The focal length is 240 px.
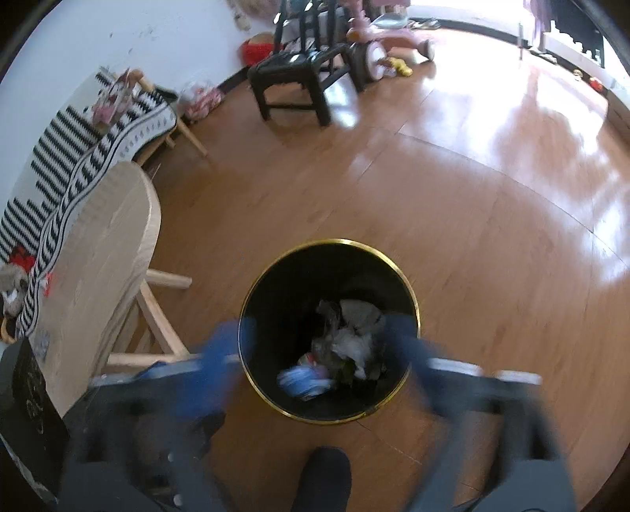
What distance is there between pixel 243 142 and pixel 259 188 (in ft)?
1.28

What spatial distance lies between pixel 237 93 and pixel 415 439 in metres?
2.11

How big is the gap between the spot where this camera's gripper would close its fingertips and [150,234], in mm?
183

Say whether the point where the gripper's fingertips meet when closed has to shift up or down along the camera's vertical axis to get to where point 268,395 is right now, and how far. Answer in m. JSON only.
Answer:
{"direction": "down", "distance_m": 0.139}

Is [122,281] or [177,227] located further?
[177,227]

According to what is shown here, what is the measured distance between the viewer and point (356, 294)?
1.530ft

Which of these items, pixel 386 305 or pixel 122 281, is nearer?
pixel 122 281

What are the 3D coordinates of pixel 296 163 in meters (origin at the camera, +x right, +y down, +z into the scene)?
(-0.071, -0.341, 0.822)

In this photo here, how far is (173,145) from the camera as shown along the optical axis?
4.444ft

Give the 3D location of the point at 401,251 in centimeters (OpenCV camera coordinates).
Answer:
(20.7, -1.7, 56.2)

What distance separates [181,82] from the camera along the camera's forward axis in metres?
1.22

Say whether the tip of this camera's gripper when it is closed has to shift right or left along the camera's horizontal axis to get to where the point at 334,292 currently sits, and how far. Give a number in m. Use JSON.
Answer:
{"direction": "right", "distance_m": 0.035}

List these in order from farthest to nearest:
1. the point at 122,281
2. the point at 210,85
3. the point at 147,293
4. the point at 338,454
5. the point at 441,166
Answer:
the point at 210,85 → the point at 441,166 → the point at 147,293 → the point at 338,454 → the point at 122,281

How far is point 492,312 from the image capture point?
0.43 m

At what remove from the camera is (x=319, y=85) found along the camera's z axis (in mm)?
731

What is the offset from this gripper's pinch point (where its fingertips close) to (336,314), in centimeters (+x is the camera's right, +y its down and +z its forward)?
(4.1, 7.9, 35.8)

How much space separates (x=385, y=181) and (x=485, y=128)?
0.50 m

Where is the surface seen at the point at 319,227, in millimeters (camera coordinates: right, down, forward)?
(11, -83, 666)

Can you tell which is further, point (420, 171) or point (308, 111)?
point (308, 111)

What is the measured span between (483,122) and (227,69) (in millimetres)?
1873

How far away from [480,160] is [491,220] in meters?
0.24

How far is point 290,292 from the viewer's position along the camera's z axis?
1.346 feet

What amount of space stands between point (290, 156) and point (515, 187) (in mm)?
788

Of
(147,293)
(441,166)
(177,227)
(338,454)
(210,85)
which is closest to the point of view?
(338,454)

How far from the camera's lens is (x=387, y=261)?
11.55 inches

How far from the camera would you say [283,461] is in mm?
417

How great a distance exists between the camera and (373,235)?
605 millimetres
